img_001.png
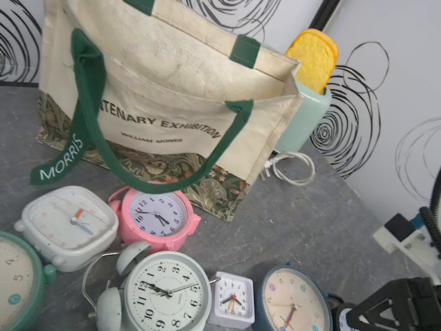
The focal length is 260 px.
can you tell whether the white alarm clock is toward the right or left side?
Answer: left
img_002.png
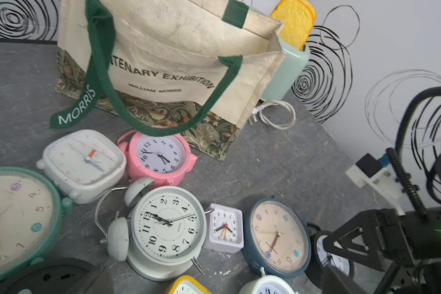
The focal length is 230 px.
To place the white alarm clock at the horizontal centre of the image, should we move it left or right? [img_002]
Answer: right
